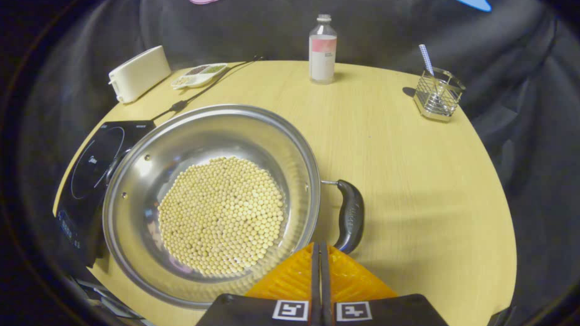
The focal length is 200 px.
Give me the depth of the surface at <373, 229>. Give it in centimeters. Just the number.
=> 20.2
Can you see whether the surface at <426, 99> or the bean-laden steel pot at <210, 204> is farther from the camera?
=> surface at <426, 99>
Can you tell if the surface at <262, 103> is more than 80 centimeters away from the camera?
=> no
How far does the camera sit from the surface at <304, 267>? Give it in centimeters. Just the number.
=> 10.2
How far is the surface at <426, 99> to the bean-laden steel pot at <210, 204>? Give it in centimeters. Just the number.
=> 43.2
